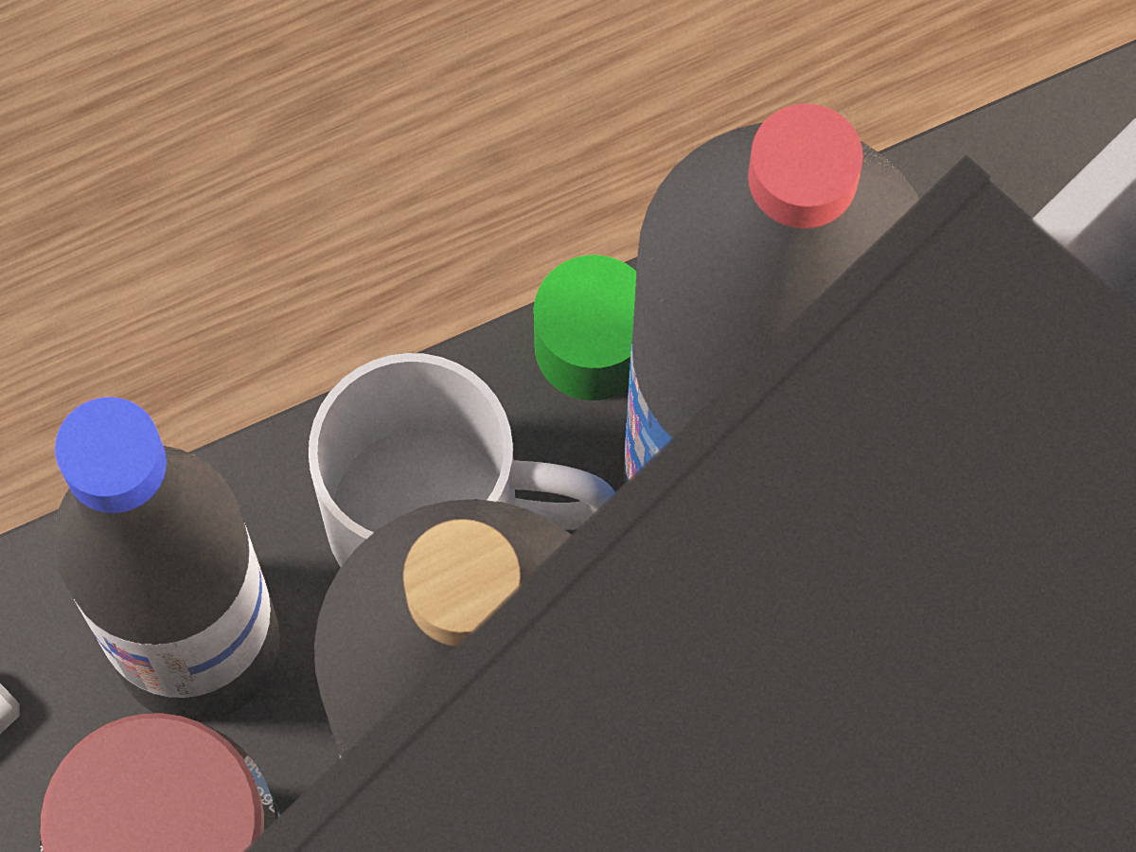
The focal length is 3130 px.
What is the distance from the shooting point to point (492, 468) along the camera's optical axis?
3.736 ft

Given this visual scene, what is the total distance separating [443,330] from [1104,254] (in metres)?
1.542

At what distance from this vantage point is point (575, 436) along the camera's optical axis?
1.147 m

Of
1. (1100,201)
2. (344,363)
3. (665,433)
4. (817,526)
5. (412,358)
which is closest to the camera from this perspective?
(817,526)

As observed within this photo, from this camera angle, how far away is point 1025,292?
0.539 meters

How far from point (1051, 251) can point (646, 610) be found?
0.095m

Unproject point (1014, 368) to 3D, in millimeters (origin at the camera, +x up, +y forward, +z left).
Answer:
(10, 534, -76)

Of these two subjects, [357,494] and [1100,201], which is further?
[357,494]

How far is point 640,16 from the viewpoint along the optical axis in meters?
2.225

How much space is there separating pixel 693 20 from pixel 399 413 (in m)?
1.147

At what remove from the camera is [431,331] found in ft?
7.060

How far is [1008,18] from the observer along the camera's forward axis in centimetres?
222.5

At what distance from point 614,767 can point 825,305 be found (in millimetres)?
88

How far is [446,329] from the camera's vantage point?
7.061ft

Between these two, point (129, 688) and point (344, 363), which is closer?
point (129, 688)

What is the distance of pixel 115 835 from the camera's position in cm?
97.5

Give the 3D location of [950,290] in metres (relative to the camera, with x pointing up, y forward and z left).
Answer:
(0.023, 0.539, -0.066)

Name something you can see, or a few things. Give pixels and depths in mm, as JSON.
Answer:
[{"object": "bottle", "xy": [161, 565], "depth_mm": 959}]
